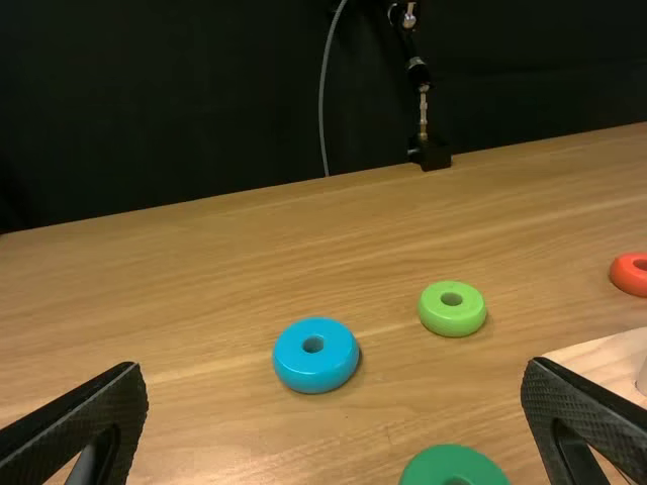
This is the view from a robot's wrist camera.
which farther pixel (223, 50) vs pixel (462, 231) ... pixel (223, 50)
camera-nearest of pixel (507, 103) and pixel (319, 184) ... pixel (319, 184)
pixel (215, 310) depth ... 36.3 centimetres
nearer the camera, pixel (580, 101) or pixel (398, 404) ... pixel (398, 404)
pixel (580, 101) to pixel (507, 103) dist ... 14.7 centimetres
